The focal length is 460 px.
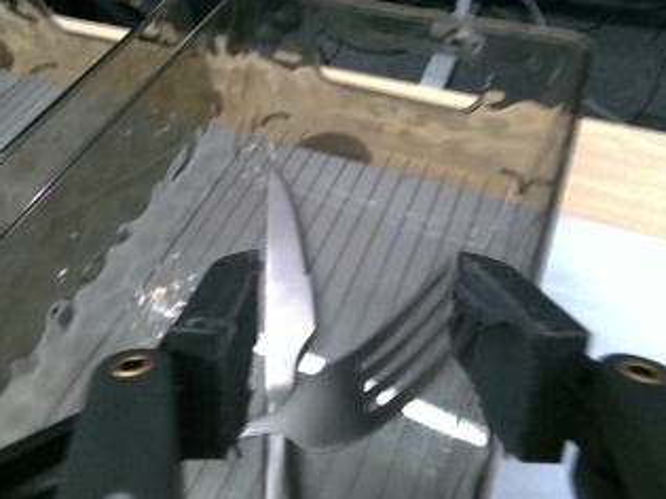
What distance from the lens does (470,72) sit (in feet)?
0.687

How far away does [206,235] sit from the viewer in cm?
22.4

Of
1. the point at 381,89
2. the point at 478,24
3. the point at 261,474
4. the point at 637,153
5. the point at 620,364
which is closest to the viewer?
the point at 620,364

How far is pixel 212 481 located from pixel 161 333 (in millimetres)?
65

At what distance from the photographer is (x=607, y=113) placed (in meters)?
1.197

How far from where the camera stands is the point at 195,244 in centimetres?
22.2

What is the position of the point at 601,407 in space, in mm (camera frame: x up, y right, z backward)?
(-22, 37, -65)

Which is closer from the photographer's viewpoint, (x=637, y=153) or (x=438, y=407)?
(x=438, y=407)

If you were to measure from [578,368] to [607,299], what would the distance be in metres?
0.149

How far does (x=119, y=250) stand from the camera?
19.1 centimetres

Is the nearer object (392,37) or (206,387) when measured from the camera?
(206,387)

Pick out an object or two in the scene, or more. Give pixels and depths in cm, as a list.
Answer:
- fork (360, 396): 17.8 cm
- knife (286, 284): 20.4 cm

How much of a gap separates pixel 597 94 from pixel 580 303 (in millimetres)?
1270

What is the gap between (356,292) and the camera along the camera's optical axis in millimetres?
203

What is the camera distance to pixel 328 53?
22.6 centimetres

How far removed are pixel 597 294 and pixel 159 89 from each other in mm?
201

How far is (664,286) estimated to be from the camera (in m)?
0.199

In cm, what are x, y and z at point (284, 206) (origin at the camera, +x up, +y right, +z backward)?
(2.2, -2.5, -23.0)
